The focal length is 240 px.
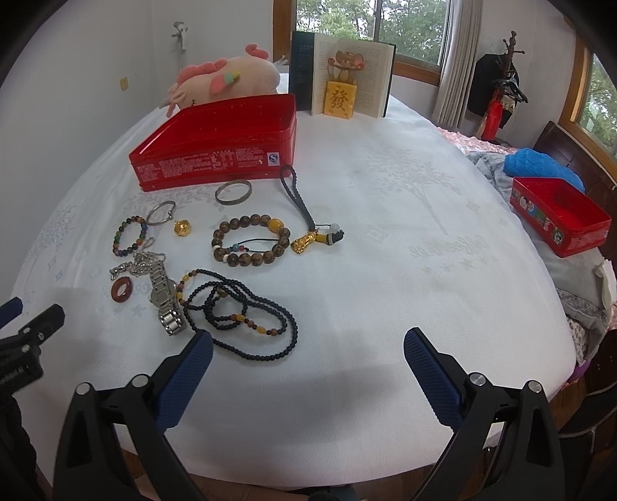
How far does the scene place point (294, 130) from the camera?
0.32 metres

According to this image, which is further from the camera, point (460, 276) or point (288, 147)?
point (288, 147)

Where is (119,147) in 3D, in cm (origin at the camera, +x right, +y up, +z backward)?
(-54.6, 33.6, -46.2)

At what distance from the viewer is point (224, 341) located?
17.2 cm

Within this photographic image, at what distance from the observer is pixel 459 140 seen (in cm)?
127.4

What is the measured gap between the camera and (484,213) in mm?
279

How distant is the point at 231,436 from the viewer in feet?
0.42

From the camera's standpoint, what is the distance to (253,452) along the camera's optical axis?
121 millimetres

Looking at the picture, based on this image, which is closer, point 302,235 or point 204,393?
point 204,393

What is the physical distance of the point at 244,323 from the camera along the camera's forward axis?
182 mm

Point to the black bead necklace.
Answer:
[247,313]

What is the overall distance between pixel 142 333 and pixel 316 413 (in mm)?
165

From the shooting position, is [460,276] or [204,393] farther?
[460,276]

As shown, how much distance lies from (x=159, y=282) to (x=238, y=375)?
11.7 centimetres

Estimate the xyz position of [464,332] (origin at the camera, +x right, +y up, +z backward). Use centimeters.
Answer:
(14.2, -6.3, -17.3)

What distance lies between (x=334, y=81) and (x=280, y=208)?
400 millimetres

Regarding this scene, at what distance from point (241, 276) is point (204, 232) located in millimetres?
79

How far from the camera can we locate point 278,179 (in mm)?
303
